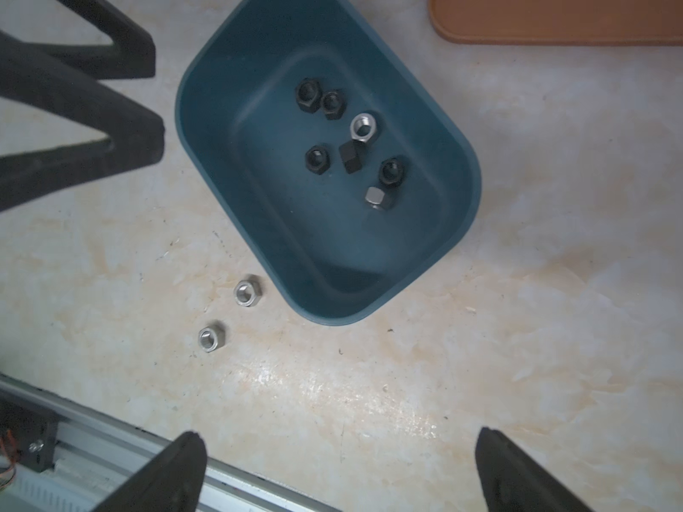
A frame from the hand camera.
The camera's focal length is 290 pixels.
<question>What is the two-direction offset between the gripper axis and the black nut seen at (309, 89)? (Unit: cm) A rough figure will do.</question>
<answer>In the end effector's frame, pointing the fingers straight at the black nut seen at (309, 89) calls for a shift of 3 centimetres left and 11 centimetres up.</answer>
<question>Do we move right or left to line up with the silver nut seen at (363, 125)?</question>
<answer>Right, no doubt.</answer>
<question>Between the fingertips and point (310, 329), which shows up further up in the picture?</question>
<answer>Point (310, 329) is further up in the picture.</answer>
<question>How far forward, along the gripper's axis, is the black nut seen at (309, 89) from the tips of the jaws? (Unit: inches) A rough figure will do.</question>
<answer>About 10 inches.</answer>
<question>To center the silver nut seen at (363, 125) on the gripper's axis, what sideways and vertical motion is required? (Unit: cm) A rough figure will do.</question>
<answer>In the gripper frame, pointing the fingers straight at the silver nut seen at (363, 125) calls for a shift of 2 centimetres right and 8 centimetres up.</answer>
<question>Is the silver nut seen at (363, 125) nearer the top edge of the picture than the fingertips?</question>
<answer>Yes.</answer>
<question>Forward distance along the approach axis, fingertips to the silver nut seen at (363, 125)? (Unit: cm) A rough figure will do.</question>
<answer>I'd say 23 centimetres.</answer>
